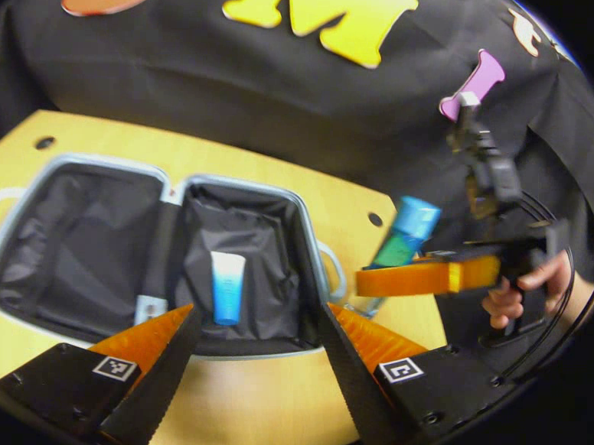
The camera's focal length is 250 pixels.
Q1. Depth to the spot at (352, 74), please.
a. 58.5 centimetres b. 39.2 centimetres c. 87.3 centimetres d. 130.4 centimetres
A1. b

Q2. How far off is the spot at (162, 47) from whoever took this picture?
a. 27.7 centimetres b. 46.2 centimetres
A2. a

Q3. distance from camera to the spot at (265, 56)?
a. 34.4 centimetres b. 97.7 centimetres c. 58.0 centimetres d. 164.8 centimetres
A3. a

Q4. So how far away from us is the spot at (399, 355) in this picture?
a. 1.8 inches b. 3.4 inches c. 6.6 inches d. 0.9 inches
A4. b

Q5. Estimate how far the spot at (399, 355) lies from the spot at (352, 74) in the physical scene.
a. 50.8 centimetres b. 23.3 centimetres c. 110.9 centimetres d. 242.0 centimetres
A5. a

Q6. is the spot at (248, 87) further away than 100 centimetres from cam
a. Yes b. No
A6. b

